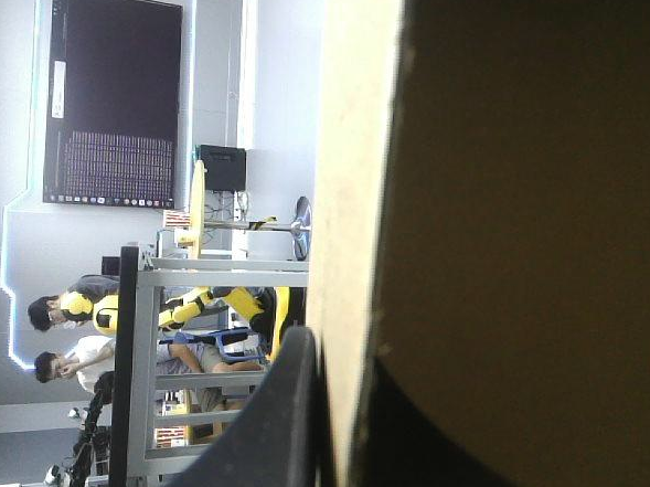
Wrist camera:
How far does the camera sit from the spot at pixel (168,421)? About 2.35 m.
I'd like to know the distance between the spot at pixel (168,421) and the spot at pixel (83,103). About 4.15 m.
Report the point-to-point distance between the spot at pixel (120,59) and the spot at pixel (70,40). About 0.49 m.
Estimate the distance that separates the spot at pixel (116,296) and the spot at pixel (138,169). About 2.60 m.
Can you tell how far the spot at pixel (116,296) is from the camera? About 3.37 m.
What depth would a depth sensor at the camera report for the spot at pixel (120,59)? About 5.48 m.
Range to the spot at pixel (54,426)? About 5.58 m.
